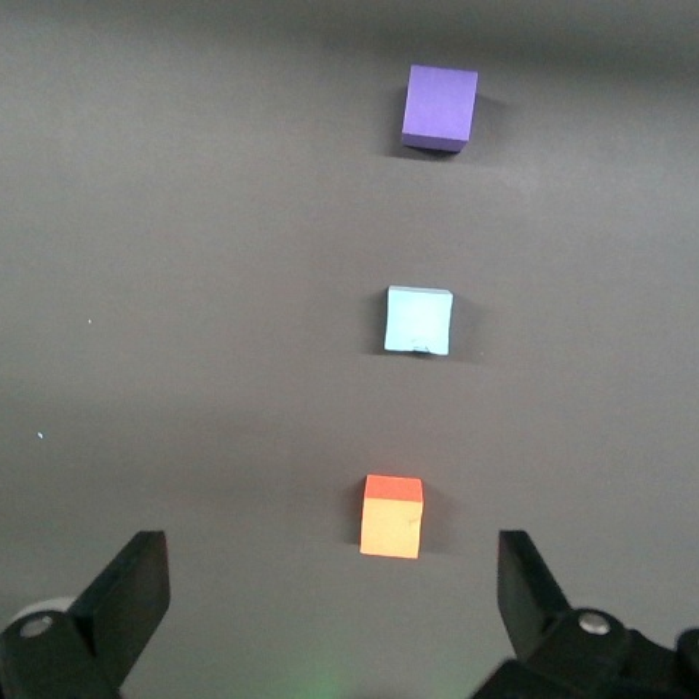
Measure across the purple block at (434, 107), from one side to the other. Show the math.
Actual span ≈ 5.9 cm
Edges: (407, 104), (472, 113)
Span in the image = √((472 − 407)² + (113 − 104)²) = 66 px
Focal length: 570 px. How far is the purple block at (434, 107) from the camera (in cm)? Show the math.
Depth = focal length × actual span ÷ span in the image = 570 × 5.9 ÷ 66 = 51.0 cm
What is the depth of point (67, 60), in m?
0.57
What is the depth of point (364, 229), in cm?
58.4
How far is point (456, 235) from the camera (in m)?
0.58
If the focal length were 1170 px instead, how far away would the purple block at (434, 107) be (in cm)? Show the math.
Depth = focal length × actual span ÷ span in the image = 1170 × 5.9 ÷ 66 = 104.6 cm
